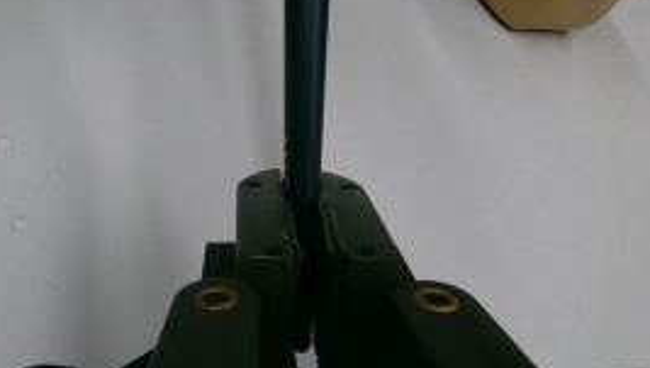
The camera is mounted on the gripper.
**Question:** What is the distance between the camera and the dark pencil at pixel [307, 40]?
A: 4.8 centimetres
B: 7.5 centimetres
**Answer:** B: 7.5 centimetres

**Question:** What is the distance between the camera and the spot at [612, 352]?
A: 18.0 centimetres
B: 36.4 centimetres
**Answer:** A: 18.0 centimetres

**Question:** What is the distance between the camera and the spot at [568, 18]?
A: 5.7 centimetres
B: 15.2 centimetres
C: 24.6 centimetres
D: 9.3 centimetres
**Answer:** C: 24.6 centimetres

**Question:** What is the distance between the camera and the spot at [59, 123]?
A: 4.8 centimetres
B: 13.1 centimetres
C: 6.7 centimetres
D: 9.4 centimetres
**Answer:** B: 13.1 centimetres

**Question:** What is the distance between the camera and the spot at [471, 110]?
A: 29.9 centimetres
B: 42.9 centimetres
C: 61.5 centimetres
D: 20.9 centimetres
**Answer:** D: 20.9 centimetres

